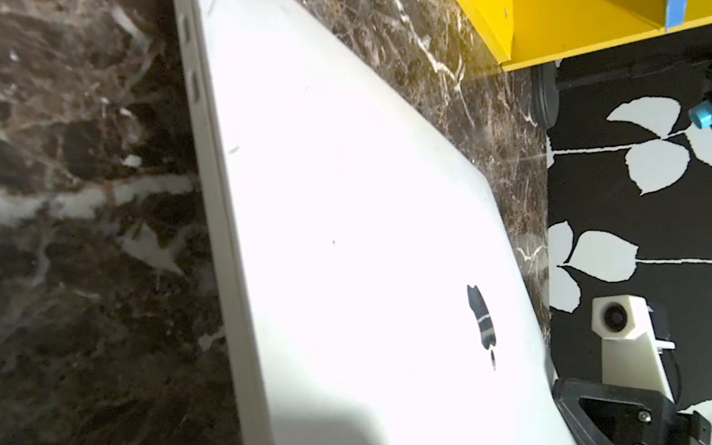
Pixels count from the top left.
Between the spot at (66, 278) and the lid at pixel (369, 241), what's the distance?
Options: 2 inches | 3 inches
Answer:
3 inches
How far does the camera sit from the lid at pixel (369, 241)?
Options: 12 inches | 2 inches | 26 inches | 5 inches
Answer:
5 inches
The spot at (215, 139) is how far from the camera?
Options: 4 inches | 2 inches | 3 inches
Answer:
4 inches
